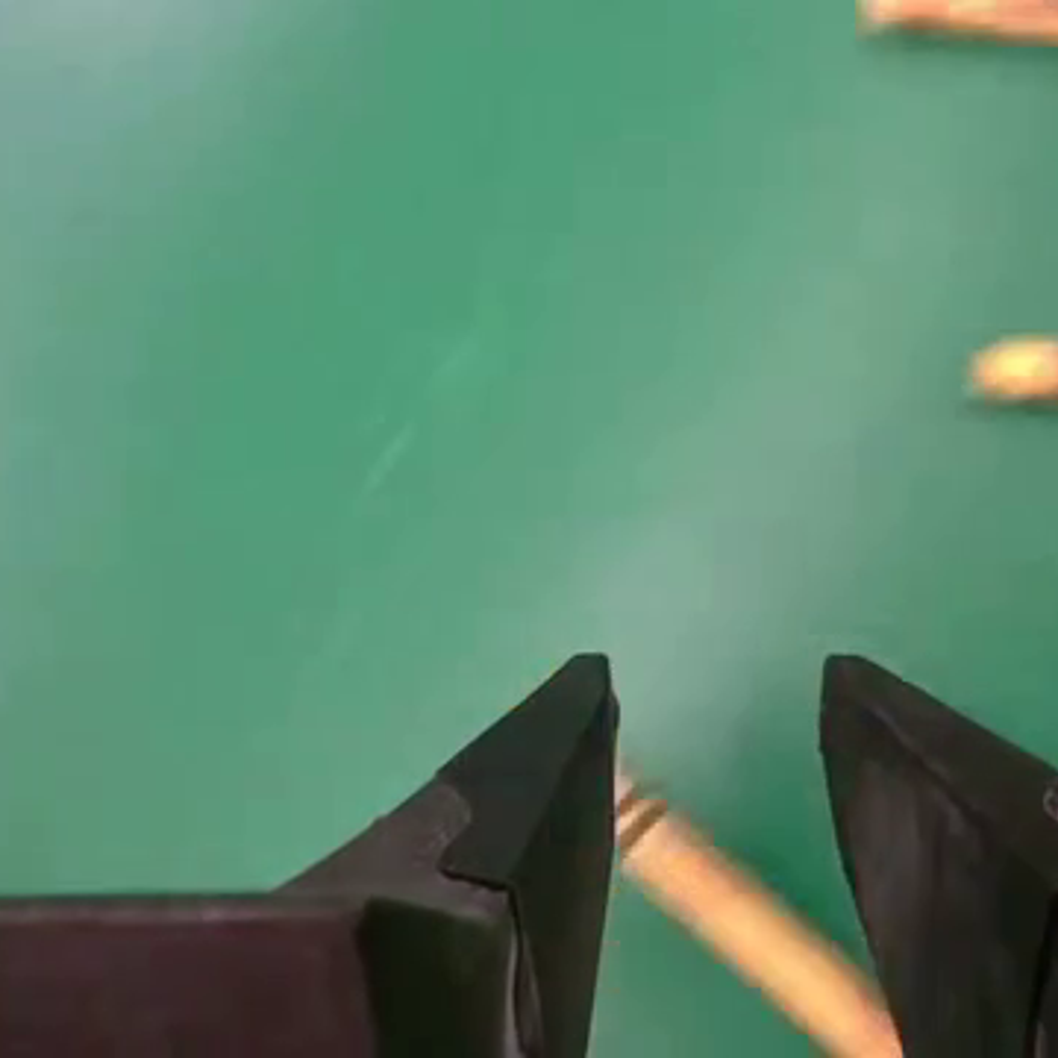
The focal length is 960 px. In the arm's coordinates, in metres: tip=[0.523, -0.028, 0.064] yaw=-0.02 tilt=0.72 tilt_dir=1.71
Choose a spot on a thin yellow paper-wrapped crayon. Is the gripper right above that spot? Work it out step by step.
Thin yellow paper-wrapped crayon: at (739, 927)
Spot straight below the gripper: (738, 767)
Offset right in the image ~ 0.000 m
Offset up in the image ~ -0.025 m
Image right, in the arm's axes = (cos(yaw), sin(yaw)) = (cos(-0.02), sin(-0.02)) = (1.000, -0.020)
Image up, in the arm's axes = (-sin(yaw), cos(yaw)) = (0.020, 1.000)
Move = offset right * image right + offset up * image up = 0.000 * (1.000, -0.020) + (-0.025) * (0.020, 1.000) = (-0.001, -0.025) m
Target = tip + move = (0.523, -0.028) + (-0.001, -0.025) = (0.522, -0.053) m
Length of the move = sqrt((-0.001)**2 + (-0.025)**2) = 0.025 m
Lined up (within 0.02 m)? 0.025 >= 0.02, so no
